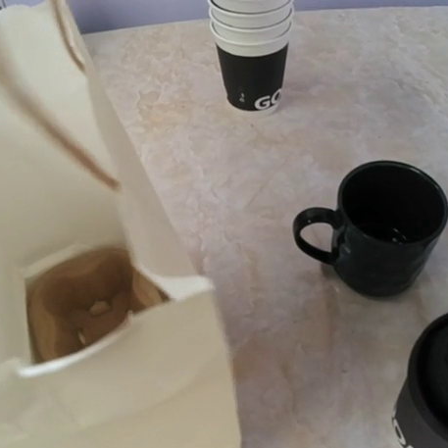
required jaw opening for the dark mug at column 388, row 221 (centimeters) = 8.8
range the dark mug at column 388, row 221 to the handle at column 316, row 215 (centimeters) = 9.4
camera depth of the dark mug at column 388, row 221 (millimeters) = 441
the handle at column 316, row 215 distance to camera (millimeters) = 391
